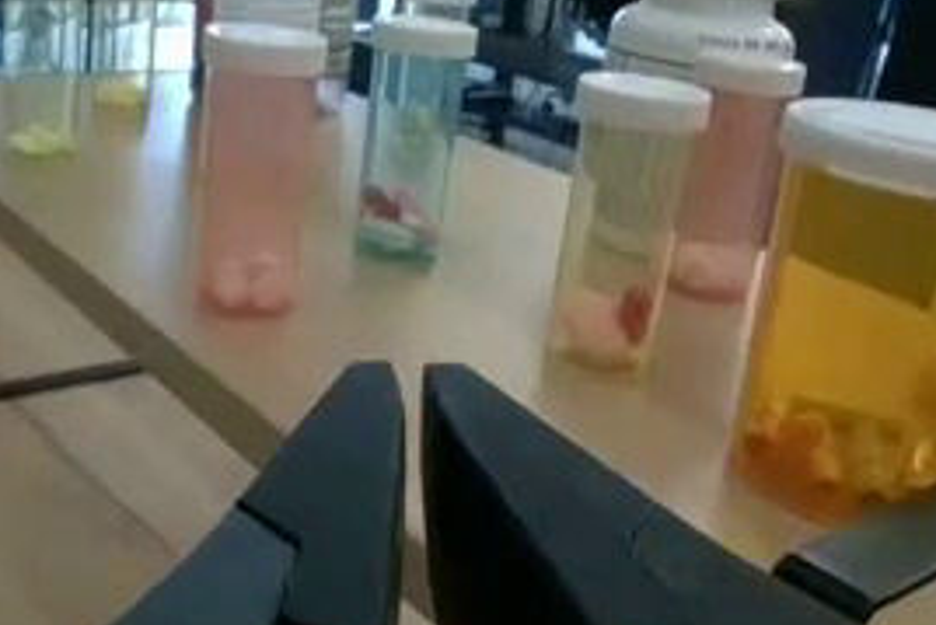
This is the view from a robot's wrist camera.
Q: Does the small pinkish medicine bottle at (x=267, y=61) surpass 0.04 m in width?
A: no
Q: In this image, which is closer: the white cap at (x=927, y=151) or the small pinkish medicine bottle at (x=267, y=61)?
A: white cap
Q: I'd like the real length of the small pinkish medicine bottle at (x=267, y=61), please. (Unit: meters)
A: 0.062
